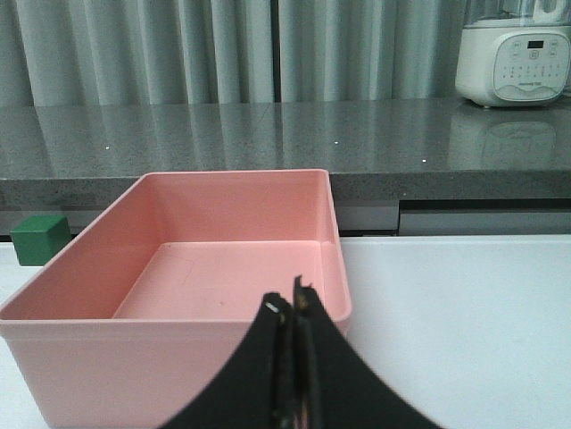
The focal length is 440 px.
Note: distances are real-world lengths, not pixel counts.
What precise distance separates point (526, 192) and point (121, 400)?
52.9cm

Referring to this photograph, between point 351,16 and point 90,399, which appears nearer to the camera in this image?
point 90,399

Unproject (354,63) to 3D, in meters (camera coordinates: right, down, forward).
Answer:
(0.189, -0.370, 1.158)

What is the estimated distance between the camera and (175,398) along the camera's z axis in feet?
1.03

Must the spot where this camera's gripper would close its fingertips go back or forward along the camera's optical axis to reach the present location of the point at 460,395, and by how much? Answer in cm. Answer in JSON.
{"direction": "forward", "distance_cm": 23.4}

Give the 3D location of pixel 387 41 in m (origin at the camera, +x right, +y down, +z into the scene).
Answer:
(0.264, -0.409, 1.114)

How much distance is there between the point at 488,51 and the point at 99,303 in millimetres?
851

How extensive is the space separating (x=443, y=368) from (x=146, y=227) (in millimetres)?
372

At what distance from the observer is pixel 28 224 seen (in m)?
0.57

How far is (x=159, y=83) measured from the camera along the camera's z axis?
3.834 feet

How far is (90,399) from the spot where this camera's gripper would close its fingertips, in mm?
267

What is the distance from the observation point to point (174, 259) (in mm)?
562

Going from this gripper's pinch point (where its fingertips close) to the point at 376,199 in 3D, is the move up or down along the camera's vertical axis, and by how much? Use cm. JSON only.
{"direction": "up", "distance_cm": 3.8}

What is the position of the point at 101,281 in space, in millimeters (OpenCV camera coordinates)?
(-179, 76, 435)

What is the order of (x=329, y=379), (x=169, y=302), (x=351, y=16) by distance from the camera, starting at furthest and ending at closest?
(x=351, y=16), (x=169, y=302), (x=329, y=379)

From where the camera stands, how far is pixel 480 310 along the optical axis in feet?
1.48

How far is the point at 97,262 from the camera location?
0.43 metres

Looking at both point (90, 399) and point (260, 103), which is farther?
point (260, 103)

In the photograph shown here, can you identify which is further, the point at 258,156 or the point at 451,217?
the point at 258,156

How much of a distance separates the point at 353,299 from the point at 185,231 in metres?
0.25

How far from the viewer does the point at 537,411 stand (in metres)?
0.33

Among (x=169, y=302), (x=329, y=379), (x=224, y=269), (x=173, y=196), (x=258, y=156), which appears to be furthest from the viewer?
(x=258, y=156)

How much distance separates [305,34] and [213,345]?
0.99 meters

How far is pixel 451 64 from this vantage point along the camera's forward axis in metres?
1.13

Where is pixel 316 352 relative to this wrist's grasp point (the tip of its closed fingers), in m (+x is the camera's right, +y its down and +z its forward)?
(0.003, -0.004, -0.034)

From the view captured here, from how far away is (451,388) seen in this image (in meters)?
0.36

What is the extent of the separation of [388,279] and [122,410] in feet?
1.02
